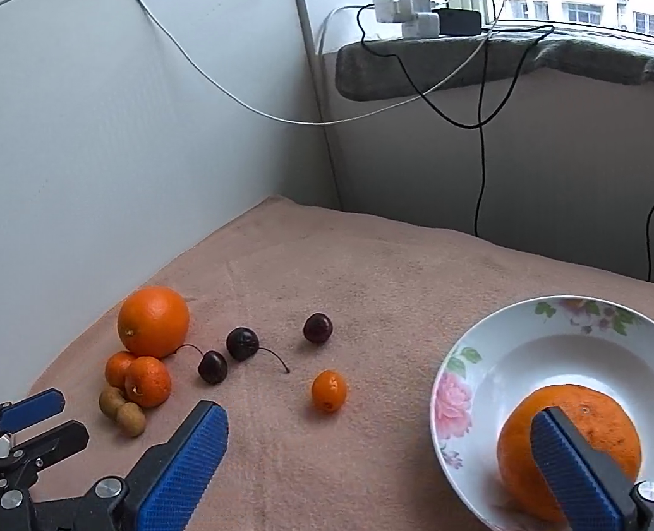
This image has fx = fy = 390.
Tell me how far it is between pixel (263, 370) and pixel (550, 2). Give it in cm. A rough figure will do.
124
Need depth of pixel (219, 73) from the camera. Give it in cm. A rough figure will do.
45
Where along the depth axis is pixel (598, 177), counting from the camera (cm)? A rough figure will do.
36
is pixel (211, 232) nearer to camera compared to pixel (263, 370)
Nope.
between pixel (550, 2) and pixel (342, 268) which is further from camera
pixel (550, 2)
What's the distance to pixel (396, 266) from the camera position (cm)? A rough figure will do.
36
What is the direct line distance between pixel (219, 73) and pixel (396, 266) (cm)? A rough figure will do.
34
